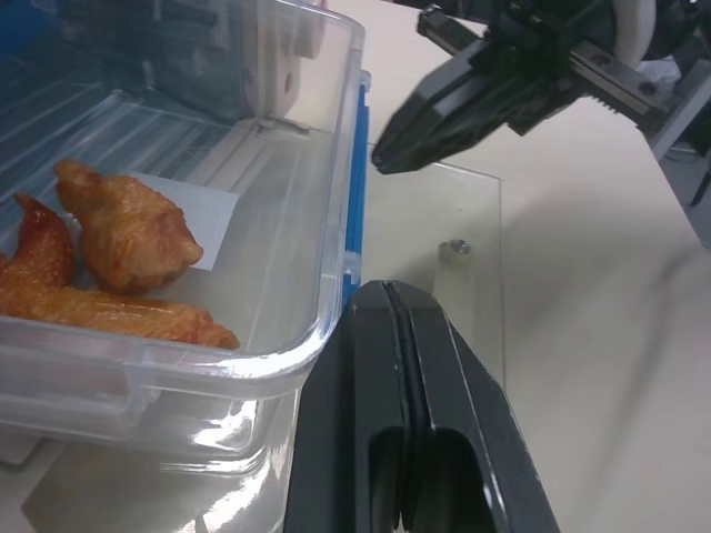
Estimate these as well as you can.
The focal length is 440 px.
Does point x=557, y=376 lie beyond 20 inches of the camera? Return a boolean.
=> false
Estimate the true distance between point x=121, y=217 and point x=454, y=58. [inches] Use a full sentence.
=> From point x=121, y=217 to point x=454, y=58 it is 5.4 inches.
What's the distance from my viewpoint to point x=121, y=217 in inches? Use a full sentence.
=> In this image, the depth of point x=121, y=217 is roughly 6.3 inches.
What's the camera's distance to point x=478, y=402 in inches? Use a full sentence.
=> By my estimate, point x=478, y=402 is 2.4 inches from the camera.
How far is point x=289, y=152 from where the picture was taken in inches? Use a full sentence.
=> The depth at point x=289, y=152 is 9.8 inches.
